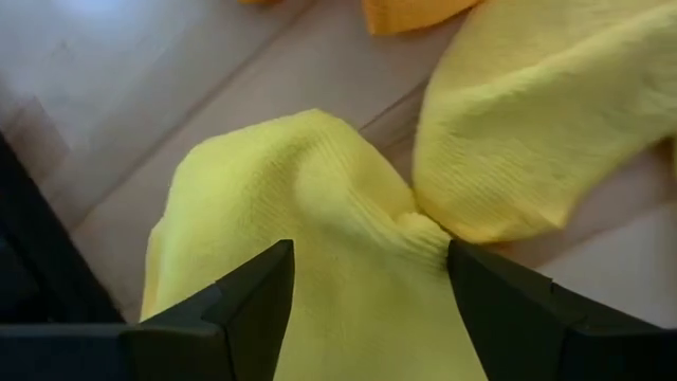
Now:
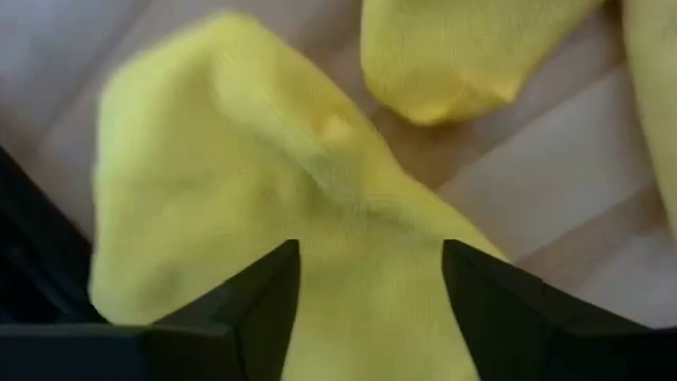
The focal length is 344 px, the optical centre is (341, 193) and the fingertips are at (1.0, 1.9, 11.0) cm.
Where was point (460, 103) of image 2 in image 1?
[511, 226]
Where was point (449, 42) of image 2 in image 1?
[503, 170]
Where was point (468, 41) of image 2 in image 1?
[521, 170]
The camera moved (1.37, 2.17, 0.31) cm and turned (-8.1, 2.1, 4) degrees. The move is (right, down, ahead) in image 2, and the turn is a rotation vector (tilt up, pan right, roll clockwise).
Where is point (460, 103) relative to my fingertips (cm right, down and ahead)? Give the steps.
Same point in image 1: (511, 226)
Lens distortion: small
Without the rotation = (511, 226) rotated by (8.1, -2.1, -4) degrees = (496, 166)
Disparity in y = 166 - 103 = 63 px
Pixels from centre = 166 - 193 = -27 px
Depth = (focal length * move down - pixels from centre * move ahead) / disparity = (344 * 2.17 - (-27) * 0.31) / 63 = (746.48 - (-8.37)) / 63 = 754.85 / 63 = 12.0 cm
Right of the camera = (x - centre x) * depth / focal length = (460 - 341) * 12.0 / 344 = 4.2 cm
Down from the camera = (y - centre y) * depth / focal length = (103 - 193) * 12.0 / 344 = -3.1 cm
From the fingertips = (right, down, depth) - fingertips = (4.2, -3.1, 12.0) - (1.0, 1.9, 11.0) = (3.2, -5.0, 1.0) cm
Would closing now pinch that exact spot? no
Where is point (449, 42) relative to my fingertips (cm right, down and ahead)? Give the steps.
Same point in image 1: (503, 170)
Lens distortion: small
Without the rotation = (503, 170) rotated by (8.1, -2.1, -4) degrees = (487, 110)
Disparity in y = 110 - 42 = 68 px
Pixels from centre = 110 - 193 = -83 px
Depth = (focal length * move down - pixels from centre * move ahead) / disparity = (344 * 2.17 - (-83) * 0.31) / 68 = (746.48 - (-25.73)) / 68 = 772.21 / 68 = 11.4 cm
Right of the camera = (x - centre x) * depth / focal length = (449 - 341) * 11.4 / 344 = 3.6 cm
Down from the camera = (y - centre y) * depth / focal length = (42 - 193) * 11.4 / 344 = -5.0 cm
From the fingertips = (right, down, depth) - fingertips = (3.6, -5.0, 11.4) - (1.0, 1.9, 11.0) = (2.6, -6.9, 0.4) cm
Would closing now pinch that exact spot? no
